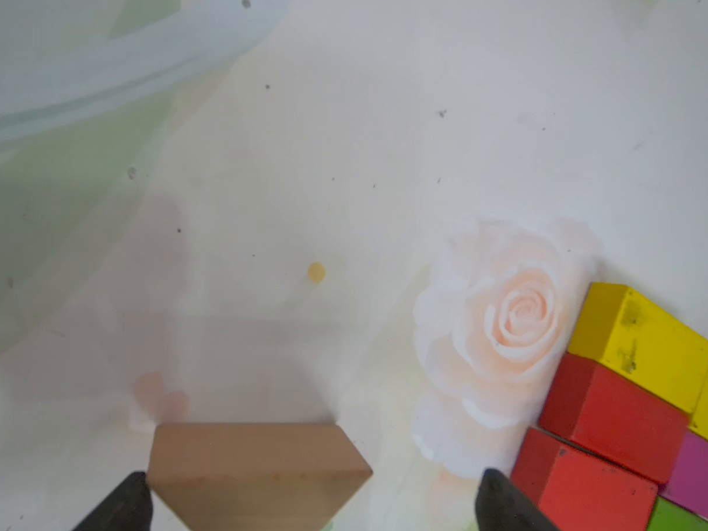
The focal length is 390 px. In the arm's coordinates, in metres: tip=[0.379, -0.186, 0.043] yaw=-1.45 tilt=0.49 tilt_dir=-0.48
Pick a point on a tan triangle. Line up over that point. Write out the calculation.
Tan triangle: at (256, 498)
Going straight down, the gripper lands at: (312, 480)
Error right in the picture ~ -0.015 m
Error up in the picture ~ -0.002 m
Picture right, in the arm's axes = (cos(yaw), sin(yaw)) = (cos(-1.45), sin(-1.45)) = (0.121, -0.993)
Picture up, in the arm's axes = (-sin(yaw), cos(yaw)) = (0.993, 0.121)
Move = error right * picture right + error up * picture up = -0.015 * (0.121, -0.993) + (-0.002) * (0.993, 0.121) = (-0.004, 0.015) m
Target = tip + move = (0.379, -0.186) + (-0.004, 0.015) = (0.375, -0.171) m
Distance to move = sqrt((-0.004)**2 + 0.015**2) = 0.016 m
Already lined up (within 0.02 m)? 0.016 < 0.02, so yes
